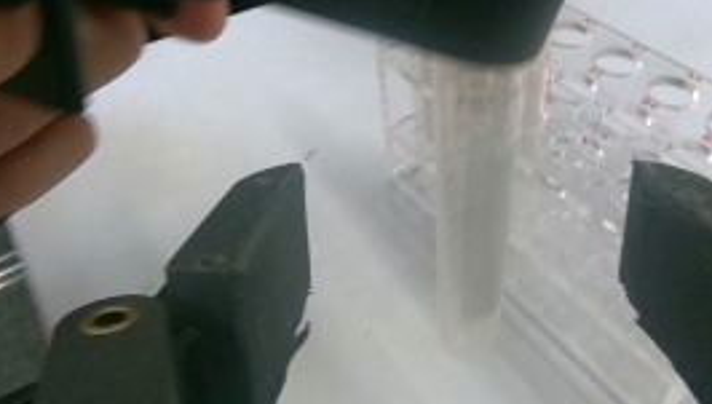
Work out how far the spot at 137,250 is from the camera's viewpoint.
26.1 cm
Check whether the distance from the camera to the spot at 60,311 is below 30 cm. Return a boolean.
True
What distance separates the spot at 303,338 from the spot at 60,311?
10.1 cm
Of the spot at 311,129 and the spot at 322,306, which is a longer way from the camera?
The spot at 311,129
